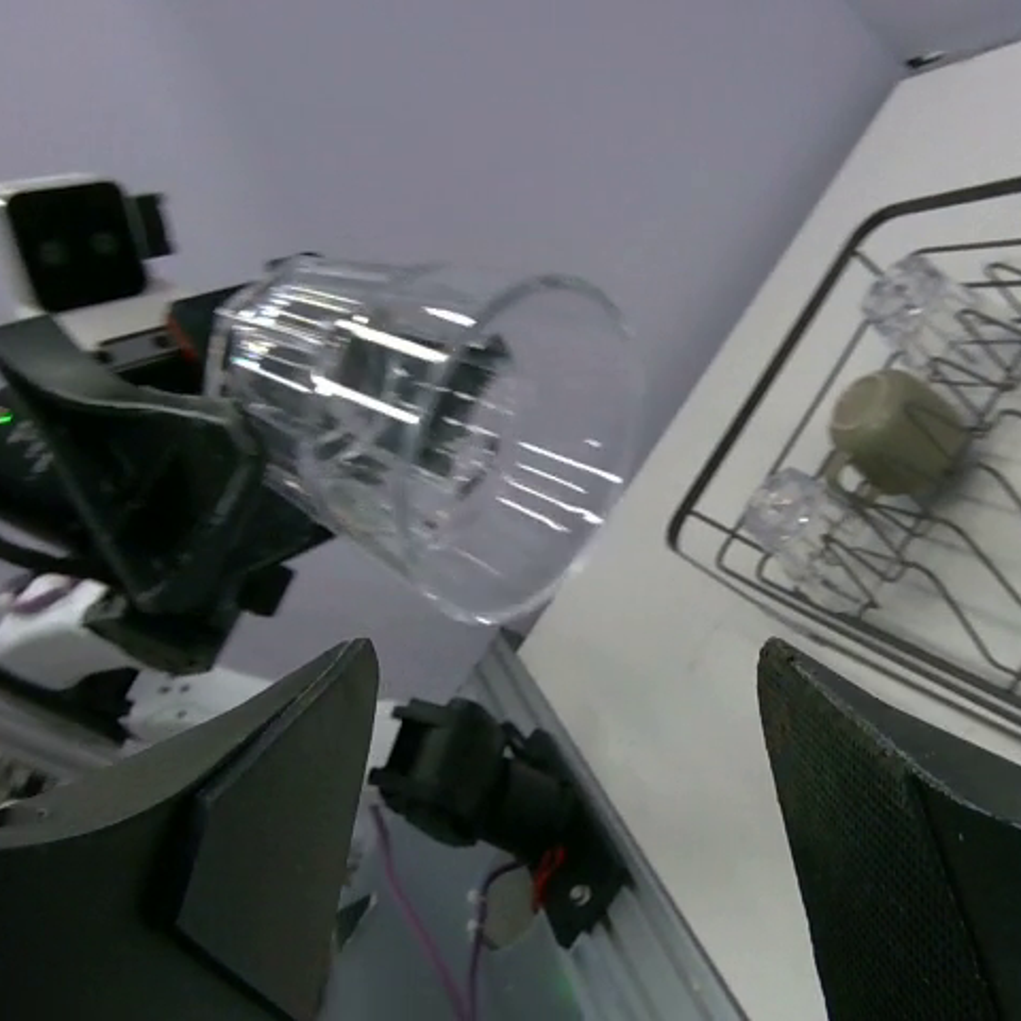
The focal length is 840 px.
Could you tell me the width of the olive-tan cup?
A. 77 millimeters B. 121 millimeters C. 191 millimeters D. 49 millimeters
A
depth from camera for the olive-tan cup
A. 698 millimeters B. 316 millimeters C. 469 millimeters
C
